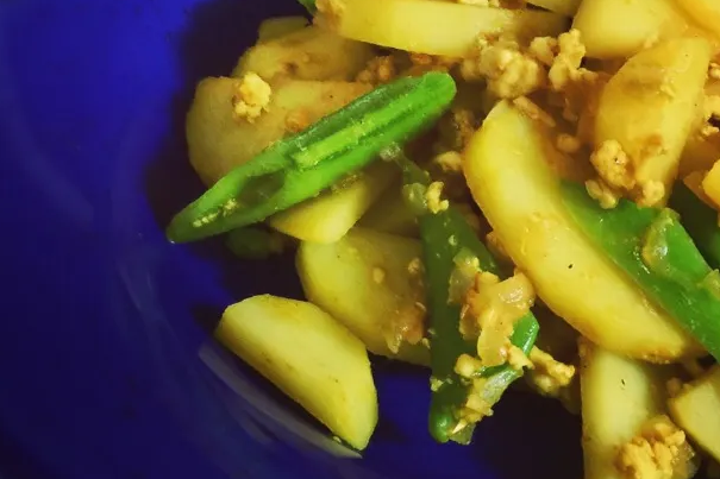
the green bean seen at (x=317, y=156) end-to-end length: 2.2 inches
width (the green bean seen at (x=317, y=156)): 0.4 inches
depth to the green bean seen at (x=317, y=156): 11.8 inches
